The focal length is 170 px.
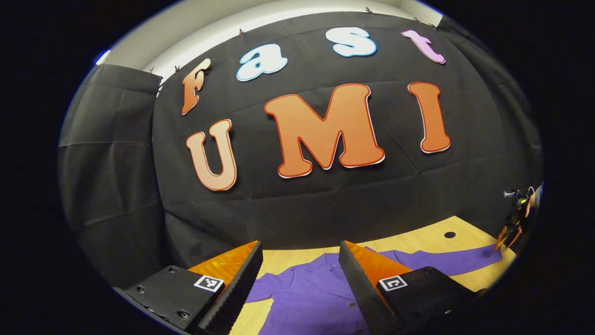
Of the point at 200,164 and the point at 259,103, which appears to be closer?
the point at 259,103

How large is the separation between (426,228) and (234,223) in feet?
3.068

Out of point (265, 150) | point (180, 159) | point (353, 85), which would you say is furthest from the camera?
point (180, 159)

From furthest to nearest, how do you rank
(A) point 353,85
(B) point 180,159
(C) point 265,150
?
1. (B) point 180,159
2. (C) point 265,150
3. (A) point 353,85

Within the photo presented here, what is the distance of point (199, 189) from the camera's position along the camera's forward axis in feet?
2.387

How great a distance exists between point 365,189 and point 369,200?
0.189 ft

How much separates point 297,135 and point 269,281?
635 mm

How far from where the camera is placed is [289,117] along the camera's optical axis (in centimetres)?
55.2

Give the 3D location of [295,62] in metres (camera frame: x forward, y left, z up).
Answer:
(0.526, 0.008, 0.479)

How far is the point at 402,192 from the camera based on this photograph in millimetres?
520

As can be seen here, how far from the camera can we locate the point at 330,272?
0.455 m

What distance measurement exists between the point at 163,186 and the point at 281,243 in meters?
0.803

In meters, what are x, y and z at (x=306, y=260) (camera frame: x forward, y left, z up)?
(0.612, -0.037, -0.466)

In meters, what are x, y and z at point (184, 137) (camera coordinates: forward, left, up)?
(0.706, 0.603, 0.187)

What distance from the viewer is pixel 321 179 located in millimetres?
585

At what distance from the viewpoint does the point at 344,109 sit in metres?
0.508

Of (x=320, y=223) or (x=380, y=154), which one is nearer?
(x=380, y=154)

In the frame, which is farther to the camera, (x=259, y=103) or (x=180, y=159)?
(x=180, y=159)

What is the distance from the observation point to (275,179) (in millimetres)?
620

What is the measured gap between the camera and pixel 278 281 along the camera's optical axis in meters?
0.470

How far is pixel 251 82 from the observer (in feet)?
1.912

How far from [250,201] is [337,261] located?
0.459m

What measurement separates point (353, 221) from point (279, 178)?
367 millimetres
